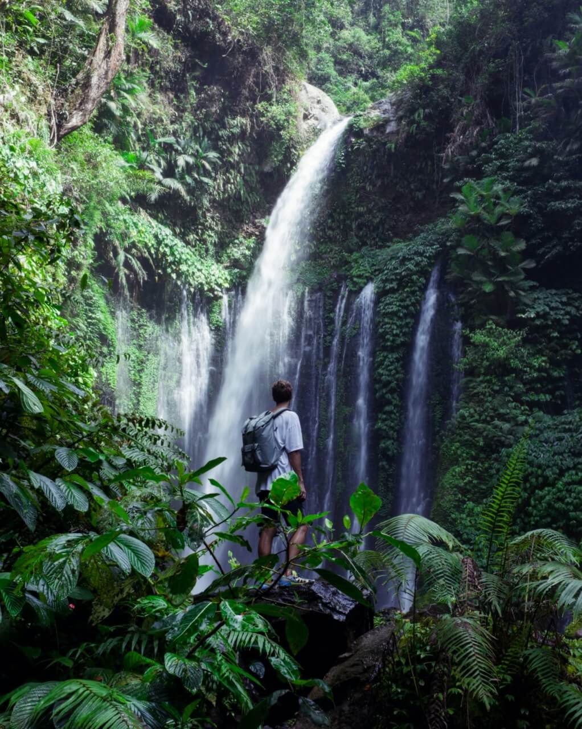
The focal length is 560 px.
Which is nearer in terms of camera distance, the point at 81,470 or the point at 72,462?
the point at 72,462

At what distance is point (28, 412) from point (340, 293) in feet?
45.7

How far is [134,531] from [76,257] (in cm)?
1118

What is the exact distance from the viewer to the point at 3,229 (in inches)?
103

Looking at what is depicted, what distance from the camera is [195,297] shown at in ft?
54.4

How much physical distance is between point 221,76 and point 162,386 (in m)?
10.4

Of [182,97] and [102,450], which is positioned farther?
[182,97]

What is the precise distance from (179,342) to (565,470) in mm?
10889

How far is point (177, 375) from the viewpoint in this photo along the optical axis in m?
16.2

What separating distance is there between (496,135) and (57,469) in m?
14.9

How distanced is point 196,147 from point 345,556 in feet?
56.9

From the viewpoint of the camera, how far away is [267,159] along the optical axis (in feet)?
60.5

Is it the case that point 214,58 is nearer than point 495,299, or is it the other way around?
point 495,299

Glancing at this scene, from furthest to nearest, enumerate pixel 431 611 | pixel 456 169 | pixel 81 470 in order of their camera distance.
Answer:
pixel 456 169, pixel 431 611, pixel 81 470

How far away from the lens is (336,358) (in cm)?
1451

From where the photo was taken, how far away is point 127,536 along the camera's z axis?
1.38 metres

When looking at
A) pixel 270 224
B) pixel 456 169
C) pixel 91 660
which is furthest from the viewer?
pixel 270 224

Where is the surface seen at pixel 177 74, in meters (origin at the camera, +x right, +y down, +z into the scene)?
(-3.52, -9.03, 17.38)

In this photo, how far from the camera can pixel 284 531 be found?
4.83 ft

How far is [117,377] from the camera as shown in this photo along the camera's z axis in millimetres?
14742

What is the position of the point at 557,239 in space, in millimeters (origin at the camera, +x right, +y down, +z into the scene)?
(5819, -2732, 12195)

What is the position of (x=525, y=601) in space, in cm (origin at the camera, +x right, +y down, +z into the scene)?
(91, 92, 216)

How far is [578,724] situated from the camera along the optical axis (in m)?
1.89
